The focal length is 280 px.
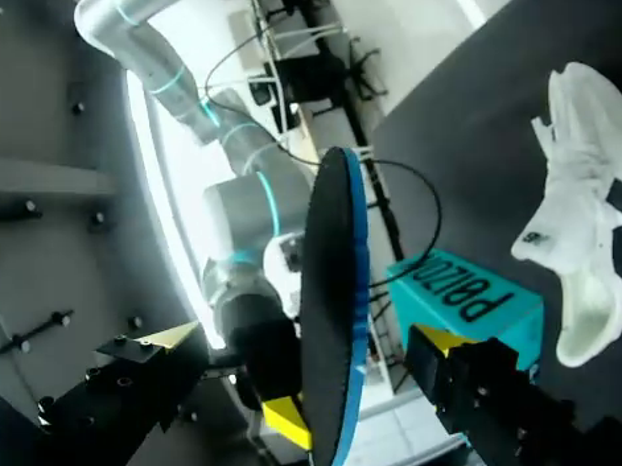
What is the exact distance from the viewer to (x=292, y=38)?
2.612m

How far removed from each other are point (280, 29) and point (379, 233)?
281.6cm

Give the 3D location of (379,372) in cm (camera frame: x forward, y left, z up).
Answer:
(318.7, -87.7, -180.1)

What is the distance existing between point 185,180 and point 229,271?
309.0cm

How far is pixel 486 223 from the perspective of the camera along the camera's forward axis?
439 mm

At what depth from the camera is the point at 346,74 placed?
2.097 meters

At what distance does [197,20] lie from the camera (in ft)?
8.848

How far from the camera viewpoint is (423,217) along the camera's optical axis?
2.366 feet

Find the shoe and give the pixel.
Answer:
[590,230]

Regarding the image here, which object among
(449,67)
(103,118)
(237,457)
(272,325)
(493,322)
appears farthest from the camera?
(237,457)

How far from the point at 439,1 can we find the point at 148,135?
124.50 inches

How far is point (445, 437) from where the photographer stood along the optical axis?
2074 millimetres

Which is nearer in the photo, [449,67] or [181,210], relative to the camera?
[449,67]

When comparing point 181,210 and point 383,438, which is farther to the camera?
point 181,210

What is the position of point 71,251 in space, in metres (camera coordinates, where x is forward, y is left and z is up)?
(2.043, 2.405, -0.210)

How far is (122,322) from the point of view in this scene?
2.500m

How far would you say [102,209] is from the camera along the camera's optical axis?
2.619 metres

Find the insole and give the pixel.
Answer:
(329, 296)

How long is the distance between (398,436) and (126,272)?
11.874 ft
